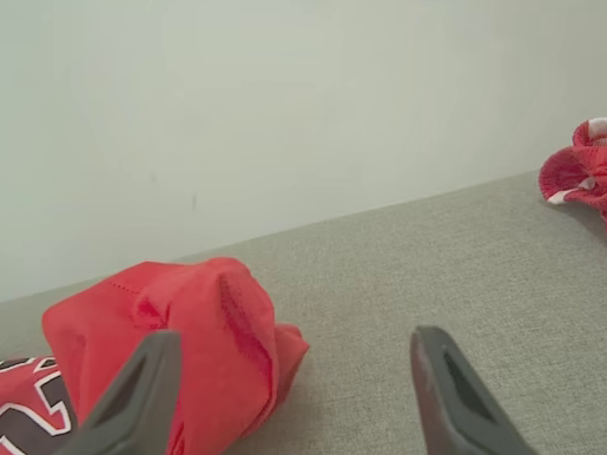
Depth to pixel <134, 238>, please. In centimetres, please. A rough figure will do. about 68 cm
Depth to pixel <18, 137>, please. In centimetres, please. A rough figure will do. about 64 cm
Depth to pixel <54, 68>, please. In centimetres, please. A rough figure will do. about 62 cm
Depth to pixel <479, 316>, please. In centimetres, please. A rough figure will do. about 29 cm
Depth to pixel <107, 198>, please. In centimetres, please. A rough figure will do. about 66 cm
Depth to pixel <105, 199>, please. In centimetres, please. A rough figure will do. about 66 cm
